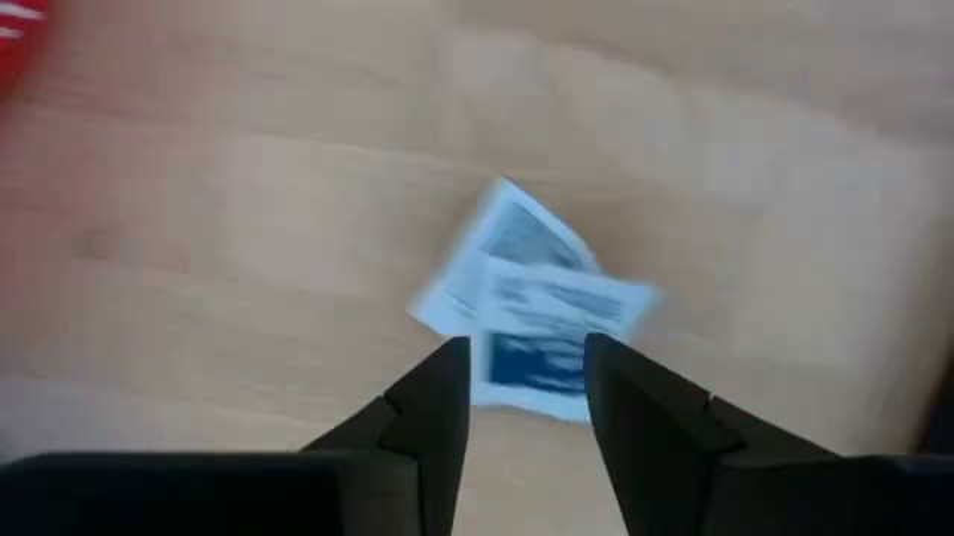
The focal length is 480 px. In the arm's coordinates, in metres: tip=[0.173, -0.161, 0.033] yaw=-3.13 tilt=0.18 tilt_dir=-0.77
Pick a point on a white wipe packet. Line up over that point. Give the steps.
White wipe packet: at (547, 304)
Spot straight below the gripper: (528, 315)
Error right in the image: about 0.006 m
Error up in the image: about 0.003 m
Image right, in the arm's axes = (cos(yaw), sin(yaw)) = (cos(-3.13), sin(-3.13)) = (-1.000, -0.012)
Image up, in the arm's axes = (-sin(yaw), cos(yaw)) = (0.012, -1.000)
Move = error right * image right + error up * image up = 0.006 * (-1.000, -0.012) + 0.003 * (0.012, -1.000) = (-0.006, -0.003) m
Target = tip + move = (0.173, -0.161) + (-0.006, -0.003) = (0.167, -0.164) m
Distance to move = sqrt((-0.006)^2 + (-0.003)^2) = 0.007 m
Lined up already (within 0.02 m)? 0.007 < 0.02, so yes
